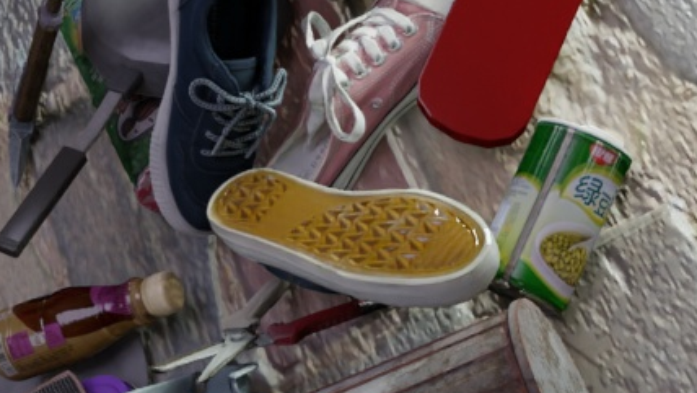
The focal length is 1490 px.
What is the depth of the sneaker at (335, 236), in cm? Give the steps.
Edge pixels: (208, 221), (499, 260)
True span parallel to the image plane ≈ 20.1 cm
Span in the image = √((499 − 208)² + (260 − 221)²) = 294 px
Distance from the camera = focal length × true span / span in the image = 1490 × 20.1 / 294 = 101.9 cm
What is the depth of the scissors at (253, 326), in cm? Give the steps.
Edge pixels: (153, 371), (383, 305)
True span parallel to the image plane ≈ 16.7 cm
Span in the image = √((383 − 153)² + (371 − 305)²) = 239 px
Distance from the camera = focal length × true span / span in the image = 1490 × 16.7 / 239 = 104.1 cm
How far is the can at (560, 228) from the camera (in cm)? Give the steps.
Edge pixels: (591, 128), (519, 296)
True span parallel to the image plane ≈ 12.1 cm
Span in the image = √((591 − 519)² + (296 − 128)²) = 183 px
Distance from the camera = focal length × true span / span in the image = 1490 × 12.1 / 183 = 98.5 cm
